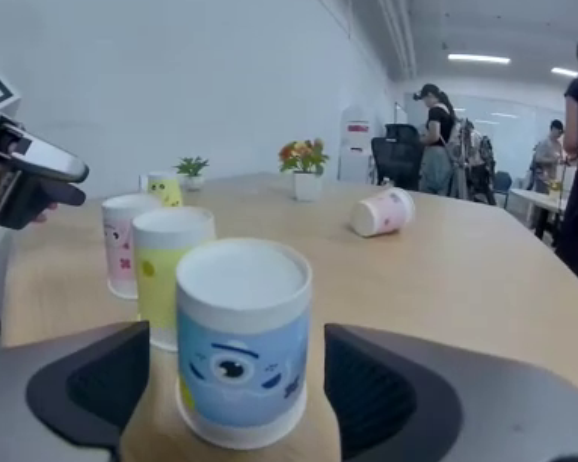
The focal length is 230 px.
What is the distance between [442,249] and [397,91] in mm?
5364

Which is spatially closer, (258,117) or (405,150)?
(258,117)

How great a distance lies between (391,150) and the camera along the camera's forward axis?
1.926m

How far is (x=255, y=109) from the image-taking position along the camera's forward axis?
1054 mm

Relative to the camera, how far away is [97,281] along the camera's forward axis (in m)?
0.178

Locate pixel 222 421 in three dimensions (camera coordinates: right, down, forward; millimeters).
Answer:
(-20, 70, 67)

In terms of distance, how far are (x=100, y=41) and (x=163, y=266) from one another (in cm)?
78.6

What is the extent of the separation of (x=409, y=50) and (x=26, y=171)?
17.031 ft

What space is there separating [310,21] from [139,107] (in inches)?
62.31

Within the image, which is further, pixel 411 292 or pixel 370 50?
pixel 370 50

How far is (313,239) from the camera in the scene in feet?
1.124

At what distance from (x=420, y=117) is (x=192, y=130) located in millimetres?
4975

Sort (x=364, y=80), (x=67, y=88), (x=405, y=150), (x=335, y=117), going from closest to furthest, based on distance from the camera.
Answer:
(x=67, y=88) < (x=405, y=150) < (x=335, y=117) < (x=364, y=80)

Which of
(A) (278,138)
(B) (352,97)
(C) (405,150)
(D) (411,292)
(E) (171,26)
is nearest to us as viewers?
(D) (411,292)

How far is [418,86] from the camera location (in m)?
4.043

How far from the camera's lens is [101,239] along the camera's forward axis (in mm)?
265

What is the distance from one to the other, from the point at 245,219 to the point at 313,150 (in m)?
0.262

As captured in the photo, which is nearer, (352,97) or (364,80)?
(352,97)

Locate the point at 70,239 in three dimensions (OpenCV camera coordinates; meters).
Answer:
(-0.331, 0.020, 0.247)

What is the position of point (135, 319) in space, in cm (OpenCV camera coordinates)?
(-11.8, 7.4, 14.8)

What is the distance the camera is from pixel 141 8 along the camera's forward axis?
438mm

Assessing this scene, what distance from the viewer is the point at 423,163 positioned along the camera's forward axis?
1.821 metres

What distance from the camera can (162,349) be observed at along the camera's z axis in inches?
5.13
